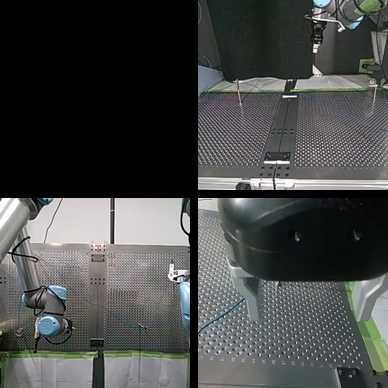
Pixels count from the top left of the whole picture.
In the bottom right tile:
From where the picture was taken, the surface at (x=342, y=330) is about 65.0 cm away.
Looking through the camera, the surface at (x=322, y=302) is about 72.2 cm away.
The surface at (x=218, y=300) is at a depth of 64.2 cm.
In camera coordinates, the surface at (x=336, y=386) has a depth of 52.2 cm.
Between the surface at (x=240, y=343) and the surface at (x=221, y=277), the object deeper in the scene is the surface at (x=221, y=277).
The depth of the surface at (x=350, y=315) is 70.0 cm.
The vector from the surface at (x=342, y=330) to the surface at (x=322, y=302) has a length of 10.6 cm.
